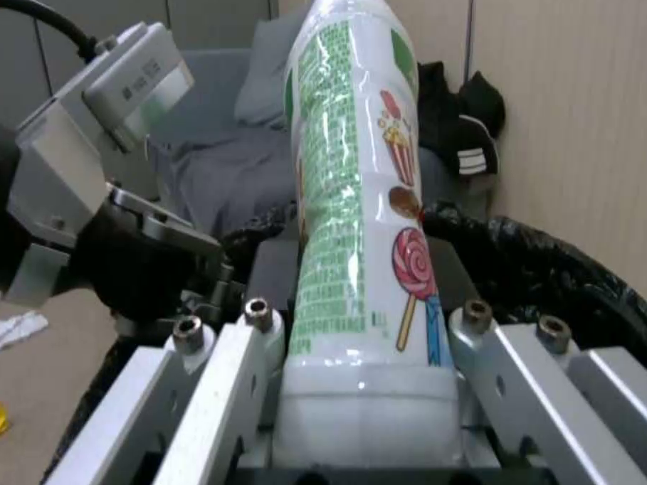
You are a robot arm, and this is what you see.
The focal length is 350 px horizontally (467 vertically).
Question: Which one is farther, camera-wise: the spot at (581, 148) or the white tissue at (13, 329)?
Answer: the white tissue at (13, 329)

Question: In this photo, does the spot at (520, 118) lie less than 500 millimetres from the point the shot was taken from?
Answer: no

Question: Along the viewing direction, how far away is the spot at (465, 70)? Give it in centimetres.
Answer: 97.5 centimetres

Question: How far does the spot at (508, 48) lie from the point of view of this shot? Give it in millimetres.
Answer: 870 millimetres

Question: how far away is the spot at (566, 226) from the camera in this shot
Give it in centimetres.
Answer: 81.7 centimetres

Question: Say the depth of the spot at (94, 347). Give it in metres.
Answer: 0.795 metres

